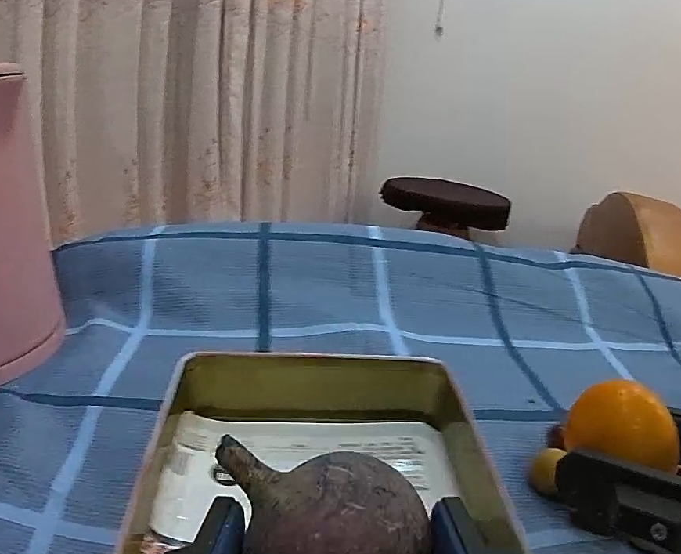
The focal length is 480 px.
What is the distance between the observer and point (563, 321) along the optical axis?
0.429 meters

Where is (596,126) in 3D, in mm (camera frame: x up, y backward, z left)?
(853, -2191, -1307)

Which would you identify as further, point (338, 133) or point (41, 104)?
point (338, 133)

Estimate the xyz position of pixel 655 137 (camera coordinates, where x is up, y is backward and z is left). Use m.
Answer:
(0.822, -2.056, -1.606)

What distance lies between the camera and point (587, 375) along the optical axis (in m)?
0.359

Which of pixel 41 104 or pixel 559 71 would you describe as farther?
pixel 559 71

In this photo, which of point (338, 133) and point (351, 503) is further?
point (338, 133)

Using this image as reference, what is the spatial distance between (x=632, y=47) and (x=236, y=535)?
273.8cm

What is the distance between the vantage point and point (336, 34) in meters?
2.021

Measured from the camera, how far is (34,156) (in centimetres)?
30.4

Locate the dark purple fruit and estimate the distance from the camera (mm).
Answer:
(337, 551), 85 mm

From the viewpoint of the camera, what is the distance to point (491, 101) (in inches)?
93.65

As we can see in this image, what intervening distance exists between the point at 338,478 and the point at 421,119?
263.8 centimetres

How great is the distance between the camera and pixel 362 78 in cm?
230.6

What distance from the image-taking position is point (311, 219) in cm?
221.1

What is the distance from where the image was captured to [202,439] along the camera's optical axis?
0.811ft

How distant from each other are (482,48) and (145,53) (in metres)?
1.820

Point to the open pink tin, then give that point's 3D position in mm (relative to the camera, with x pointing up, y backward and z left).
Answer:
(474, 441), at (-73, -203, -62)

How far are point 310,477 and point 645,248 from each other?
1433mm
